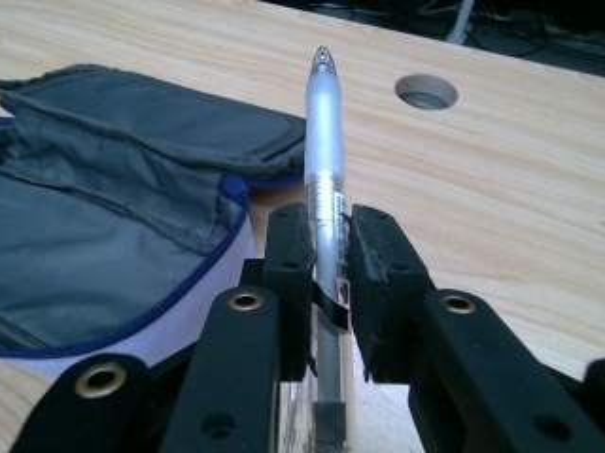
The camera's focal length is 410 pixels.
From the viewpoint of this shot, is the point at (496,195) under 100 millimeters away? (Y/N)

N

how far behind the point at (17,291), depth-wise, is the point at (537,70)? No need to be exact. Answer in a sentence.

The additional distance from the camera to the point at (537,70), beyond the point at (17,291), is 146 millimeters.

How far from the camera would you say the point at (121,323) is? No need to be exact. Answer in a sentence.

The point at (121,323) lies at roughly 191 millimeters from the camera.

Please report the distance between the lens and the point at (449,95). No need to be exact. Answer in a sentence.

From the viewpoint of this photo, the point at (449,95) is 322 millimeters away.

